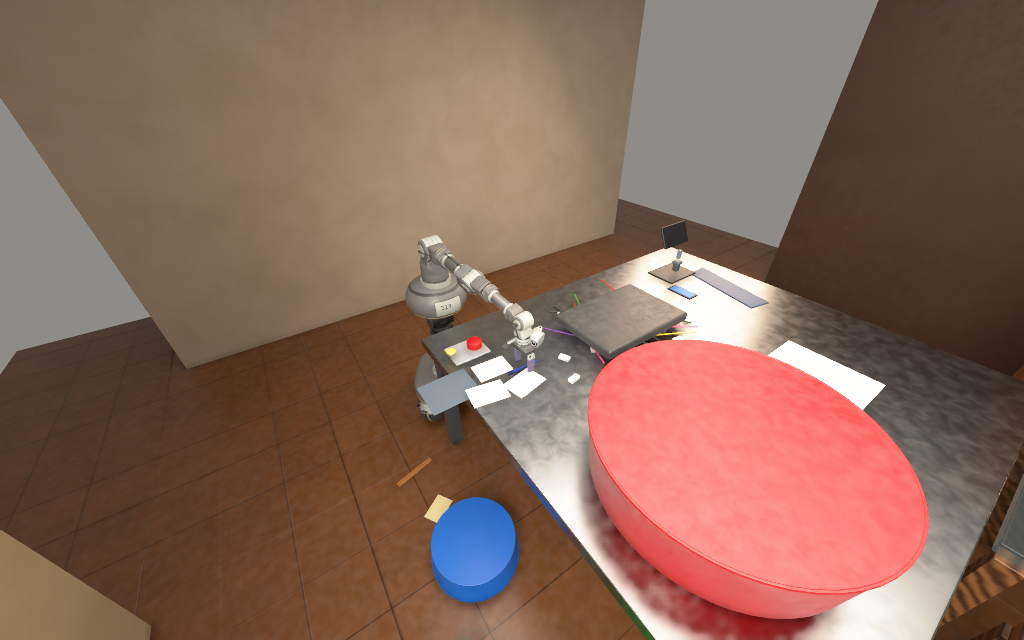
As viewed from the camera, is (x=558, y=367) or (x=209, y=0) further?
(x=209, y=0)

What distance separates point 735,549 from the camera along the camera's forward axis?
828 millimetres

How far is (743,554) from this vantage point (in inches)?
32.25

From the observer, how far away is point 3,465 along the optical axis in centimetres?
218.5

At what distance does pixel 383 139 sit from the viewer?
2.882m

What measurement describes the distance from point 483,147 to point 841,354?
296.2 centimetres

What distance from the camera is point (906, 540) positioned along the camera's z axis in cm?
83.4

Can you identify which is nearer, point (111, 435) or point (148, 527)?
point (148, 527)

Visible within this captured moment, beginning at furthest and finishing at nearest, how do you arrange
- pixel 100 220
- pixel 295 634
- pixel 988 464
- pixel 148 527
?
1. pixel 100 220
2. pixel 148 527
3. pixel 295 634
4. pixel 988 464

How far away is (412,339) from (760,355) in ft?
8.062

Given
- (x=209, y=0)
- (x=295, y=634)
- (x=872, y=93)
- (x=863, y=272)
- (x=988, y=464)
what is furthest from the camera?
(x=863, y=272)

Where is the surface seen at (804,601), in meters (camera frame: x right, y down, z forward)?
(0.630, 0.607, 0.805)

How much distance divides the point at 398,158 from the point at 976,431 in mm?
3504

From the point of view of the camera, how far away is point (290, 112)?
2495mm

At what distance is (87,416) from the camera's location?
2.484 metres

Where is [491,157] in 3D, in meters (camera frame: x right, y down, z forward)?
(-0.189, -1.501, 3.451)

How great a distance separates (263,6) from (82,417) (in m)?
2.867

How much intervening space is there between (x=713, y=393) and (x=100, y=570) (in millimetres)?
2740

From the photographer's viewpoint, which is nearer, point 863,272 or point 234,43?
point 234,43

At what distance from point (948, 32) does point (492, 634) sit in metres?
4.063

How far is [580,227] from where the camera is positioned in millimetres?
4517

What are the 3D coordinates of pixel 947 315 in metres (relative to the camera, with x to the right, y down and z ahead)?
(3.055, -0.032, 2.620)

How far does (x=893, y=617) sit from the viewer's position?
0.897 metres
